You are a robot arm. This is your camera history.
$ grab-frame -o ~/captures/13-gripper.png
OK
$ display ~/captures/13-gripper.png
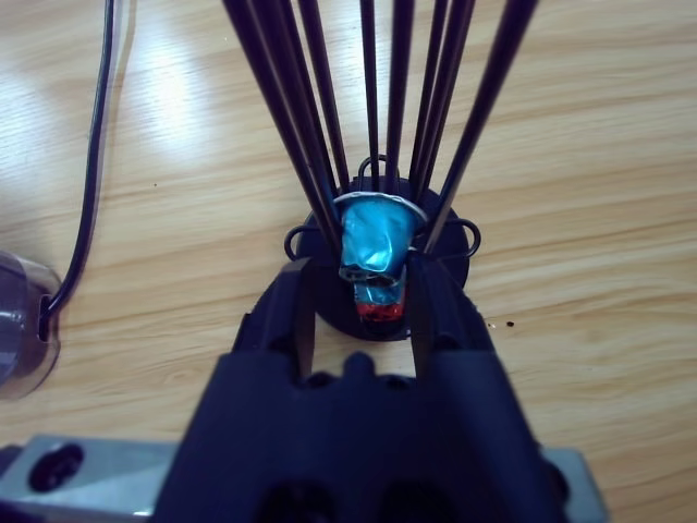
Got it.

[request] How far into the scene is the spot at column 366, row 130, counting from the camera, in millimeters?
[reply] 241 mm
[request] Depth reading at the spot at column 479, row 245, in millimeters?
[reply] 213 mm
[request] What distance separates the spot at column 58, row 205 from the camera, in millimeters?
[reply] 235 mm
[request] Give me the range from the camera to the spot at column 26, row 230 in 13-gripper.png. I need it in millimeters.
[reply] 232 mm
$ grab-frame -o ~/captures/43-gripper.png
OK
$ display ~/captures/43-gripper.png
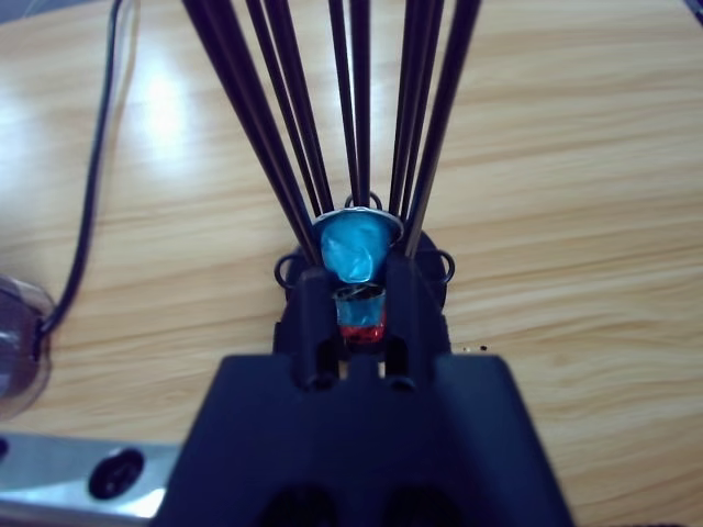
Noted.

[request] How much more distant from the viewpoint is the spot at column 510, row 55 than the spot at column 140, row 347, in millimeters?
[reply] 81 mm
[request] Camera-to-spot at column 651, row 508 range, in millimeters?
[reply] 186 mm
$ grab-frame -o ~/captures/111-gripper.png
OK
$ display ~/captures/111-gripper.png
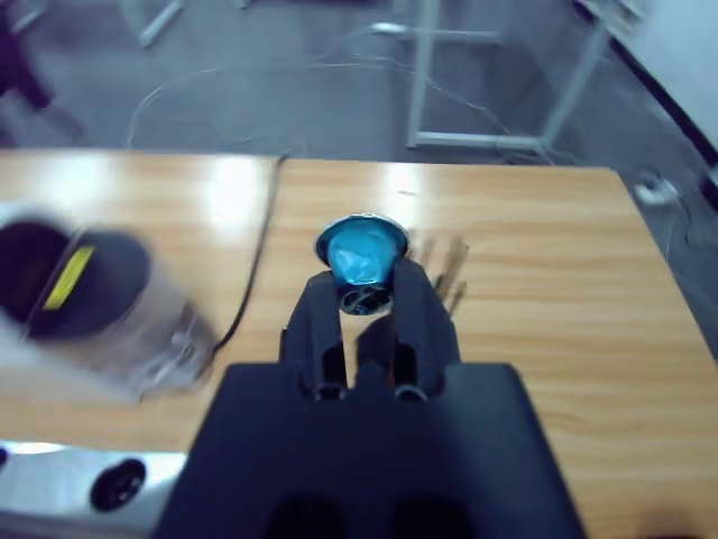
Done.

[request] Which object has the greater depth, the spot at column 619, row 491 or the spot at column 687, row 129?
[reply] The spot at column 687, row 129
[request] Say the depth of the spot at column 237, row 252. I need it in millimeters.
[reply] 468 mm
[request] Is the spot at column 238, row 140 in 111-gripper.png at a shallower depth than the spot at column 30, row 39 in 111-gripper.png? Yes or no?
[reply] Yes
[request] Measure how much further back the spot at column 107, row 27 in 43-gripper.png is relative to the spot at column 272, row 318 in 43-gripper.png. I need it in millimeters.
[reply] 90 mm
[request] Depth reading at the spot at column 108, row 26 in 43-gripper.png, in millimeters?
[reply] 314 mm
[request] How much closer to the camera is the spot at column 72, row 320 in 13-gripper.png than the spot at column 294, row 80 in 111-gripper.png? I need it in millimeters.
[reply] 1975 mm
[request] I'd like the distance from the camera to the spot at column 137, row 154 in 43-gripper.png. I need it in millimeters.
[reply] 266 mm
